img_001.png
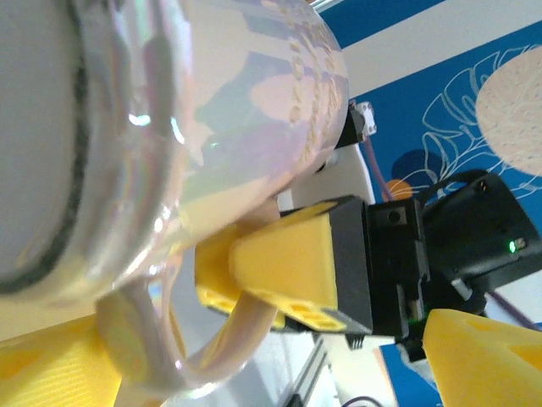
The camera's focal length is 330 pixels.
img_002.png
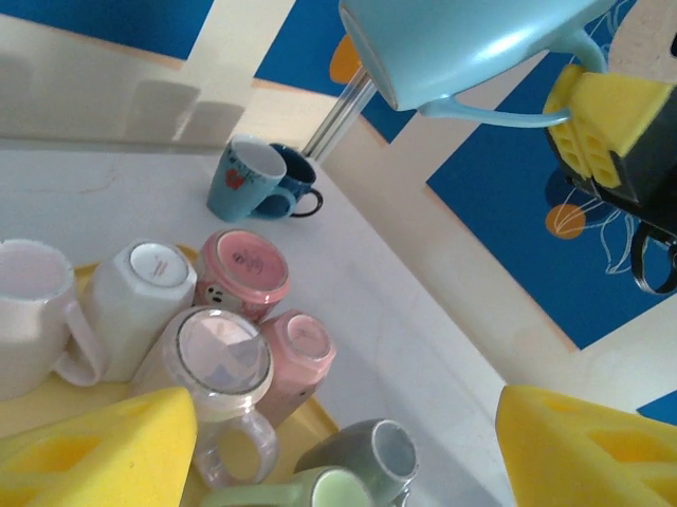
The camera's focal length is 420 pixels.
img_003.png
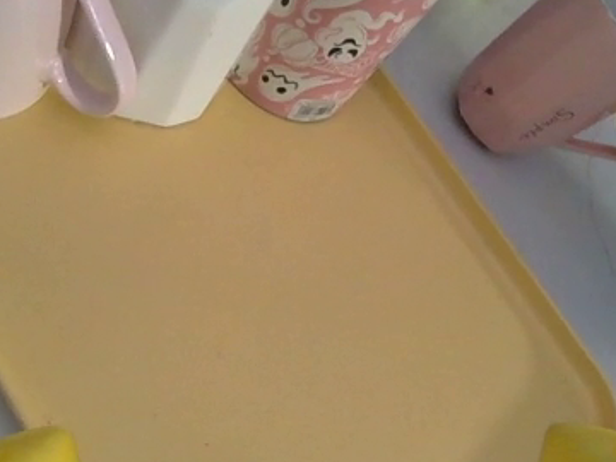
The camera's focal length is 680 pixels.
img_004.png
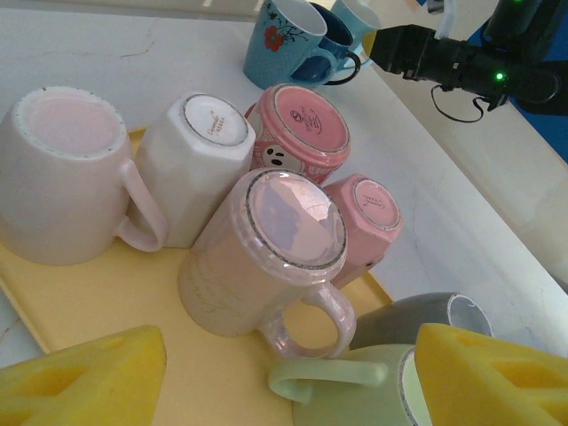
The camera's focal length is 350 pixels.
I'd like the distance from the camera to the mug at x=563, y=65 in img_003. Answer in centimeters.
The camera is 37.6 cm from the mug at x=563, y=65 in img_003.

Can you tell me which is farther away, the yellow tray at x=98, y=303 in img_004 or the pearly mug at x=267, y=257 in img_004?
The yellow tray is farther.

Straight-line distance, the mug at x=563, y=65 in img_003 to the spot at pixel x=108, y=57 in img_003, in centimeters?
Just about 25.2 cm.

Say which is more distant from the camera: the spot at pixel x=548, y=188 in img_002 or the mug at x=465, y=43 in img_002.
The spot at pixel x=548, y=188 in img_002, it's more distant.

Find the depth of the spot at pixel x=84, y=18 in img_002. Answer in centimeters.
Somewhere near 43.2 cm.

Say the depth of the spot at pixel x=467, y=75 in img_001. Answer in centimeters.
65.0 cm, roughly.

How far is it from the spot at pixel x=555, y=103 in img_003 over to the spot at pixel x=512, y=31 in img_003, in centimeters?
It comes to 4.9 cm.

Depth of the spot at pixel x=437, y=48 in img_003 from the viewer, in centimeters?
46.4 cm, roughly.

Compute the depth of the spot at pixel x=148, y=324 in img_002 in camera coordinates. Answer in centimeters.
30.9 cm, roughly.

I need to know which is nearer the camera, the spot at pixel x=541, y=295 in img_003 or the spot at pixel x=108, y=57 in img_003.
The spot at pixel x=108, y=57 in img_003, by the look of it.

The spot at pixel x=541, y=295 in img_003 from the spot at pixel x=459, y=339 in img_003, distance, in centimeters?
About 6.7 cm, straight-line.

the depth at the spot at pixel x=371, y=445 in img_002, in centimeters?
The depth is 33.6 cm.

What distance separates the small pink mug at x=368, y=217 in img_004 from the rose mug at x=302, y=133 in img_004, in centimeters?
8.2 cm or so.

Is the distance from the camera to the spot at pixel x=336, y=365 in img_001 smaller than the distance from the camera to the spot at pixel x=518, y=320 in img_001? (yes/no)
No.

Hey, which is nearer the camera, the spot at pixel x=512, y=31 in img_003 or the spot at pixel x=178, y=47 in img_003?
Closer: the spot at pixel x=178, y=47 in img_003

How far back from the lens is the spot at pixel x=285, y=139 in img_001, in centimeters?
Close to 8.6 cm.

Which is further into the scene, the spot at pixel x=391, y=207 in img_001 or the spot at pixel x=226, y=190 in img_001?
It would be the spot at pixel x=391, y=207 in img_001.

